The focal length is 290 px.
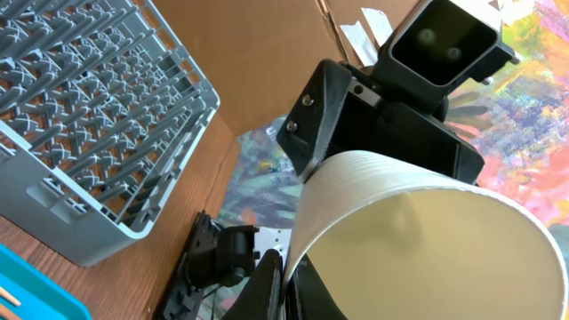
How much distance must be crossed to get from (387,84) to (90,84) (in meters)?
0.52

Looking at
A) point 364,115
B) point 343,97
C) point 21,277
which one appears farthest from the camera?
point 21,277

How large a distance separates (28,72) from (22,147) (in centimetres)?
19.8

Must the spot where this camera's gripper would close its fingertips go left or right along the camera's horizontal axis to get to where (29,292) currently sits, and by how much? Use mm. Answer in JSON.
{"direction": "left", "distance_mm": 292}

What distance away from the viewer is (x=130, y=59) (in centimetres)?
60.6

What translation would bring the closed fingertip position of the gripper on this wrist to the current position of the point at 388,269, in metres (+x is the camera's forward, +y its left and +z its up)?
(0.033, -0.047, -0.015)

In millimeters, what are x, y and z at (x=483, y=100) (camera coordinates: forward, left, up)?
(837, -577, 180)

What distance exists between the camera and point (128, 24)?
2.127ft

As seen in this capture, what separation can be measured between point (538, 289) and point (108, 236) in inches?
16.17

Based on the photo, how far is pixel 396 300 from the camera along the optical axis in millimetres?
120

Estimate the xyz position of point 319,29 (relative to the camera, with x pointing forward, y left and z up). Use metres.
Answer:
(0.804, -0.094, 0.368)

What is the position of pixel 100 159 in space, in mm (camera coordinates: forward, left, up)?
(471, 304, 3)

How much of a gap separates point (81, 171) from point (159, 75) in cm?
33.4

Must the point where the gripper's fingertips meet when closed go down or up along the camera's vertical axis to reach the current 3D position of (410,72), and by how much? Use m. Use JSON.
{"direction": "up", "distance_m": 0.089}

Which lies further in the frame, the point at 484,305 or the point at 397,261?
the point at 397,261

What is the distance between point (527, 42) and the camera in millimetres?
759

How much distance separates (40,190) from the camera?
1.052 ft

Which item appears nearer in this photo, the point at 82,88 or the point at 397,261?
the point at 397,261

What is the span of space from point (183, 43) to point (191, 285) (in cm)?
66.7

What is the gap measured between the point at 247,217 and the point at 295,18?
0.74 m

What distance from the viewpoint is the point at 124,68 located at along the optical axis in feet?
1.91

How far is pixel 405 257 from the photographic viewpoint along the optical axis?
0.416ft

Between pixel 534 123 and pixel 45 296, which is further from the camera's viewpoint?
pixel 534 123

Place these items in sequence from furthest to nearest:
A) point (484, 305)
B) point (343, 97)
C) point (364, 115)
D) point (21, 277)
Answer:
1. point (21, 277)
2. point (364, 115)
3. point (343, 97)
4. point (484, 305)

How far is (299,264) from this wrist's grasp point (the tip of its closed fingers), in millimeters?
18

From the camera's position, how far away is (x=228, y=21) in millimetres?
801

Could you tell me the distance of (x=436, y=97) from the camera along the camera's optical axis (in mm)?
184
